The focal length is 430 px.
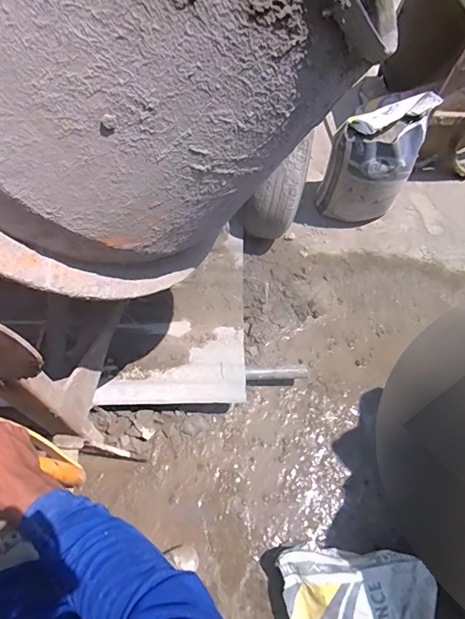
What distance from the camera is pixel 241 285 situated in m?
1.71

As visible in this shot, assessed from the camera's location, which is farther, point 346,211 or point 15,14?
point 346,211

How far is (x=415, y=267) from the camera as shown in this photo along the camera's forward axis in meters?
1.84

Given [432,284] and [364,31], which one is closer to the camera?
[364,31]

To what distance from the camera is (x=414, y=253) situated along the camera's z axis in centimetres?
186.8

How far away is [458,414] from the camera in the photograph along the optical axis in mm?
1344

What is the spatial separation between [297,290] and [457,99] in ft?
3.35

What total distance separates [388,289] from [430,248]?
11.41 inches

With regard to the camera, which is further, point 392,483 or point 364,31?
point 392,483

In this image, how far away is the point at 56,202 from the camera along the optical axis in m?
0.55

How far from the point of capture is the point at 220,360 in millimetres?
1501

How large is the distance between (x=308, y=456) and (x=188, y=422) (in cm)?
42.6

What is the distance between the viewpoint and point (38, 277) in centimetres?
62.3

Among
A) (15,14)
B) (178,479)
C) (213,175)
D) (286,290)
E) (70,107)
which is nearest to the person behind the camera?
(15,14)

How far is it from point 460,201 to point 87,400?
1842 millimetres

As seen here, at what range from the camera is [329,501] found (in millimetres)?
1402

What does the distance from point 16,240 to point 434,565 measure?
1431 millimetres

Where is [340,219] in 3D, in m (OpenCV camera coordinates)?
(0.467, -0.391, 1.860)

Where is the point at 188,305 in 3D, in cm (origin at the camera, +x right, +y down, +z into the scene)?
(-17.0, -1.6, 164.3)

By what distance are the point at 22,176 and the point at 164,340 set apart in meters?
1.07

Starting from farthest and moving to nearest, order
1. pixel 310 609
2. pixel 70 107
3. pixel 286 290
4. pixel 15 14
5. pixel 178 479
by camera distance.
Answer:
pixel 286 290
pixel 178 479
pixel 310 609
pixel 70 107
pixel 15 14

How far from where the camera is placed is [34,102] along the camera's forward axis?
1.518 feet

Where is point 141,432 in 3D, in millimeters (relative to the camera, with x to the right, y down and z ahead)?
(-303, 410, 1433)
